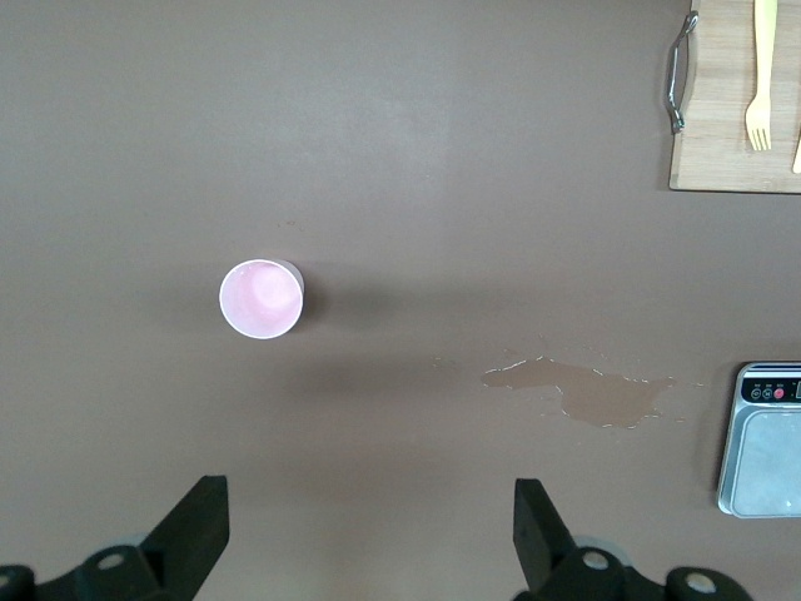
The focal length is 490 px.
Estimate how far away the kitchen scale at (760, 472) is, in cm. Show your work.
True size ≈ 19.6 cm
Opposite edges: (759, 363), (759, 517)
Size in the image = 517 - 363 = 154 px
Depth = focal length * true size / size in the image = 490 * 19.6 / 154 = 62.4 cm
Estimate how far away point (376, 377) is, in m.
0.57
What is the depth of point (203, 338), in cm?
54.4
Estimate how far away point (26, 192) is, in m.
0.50
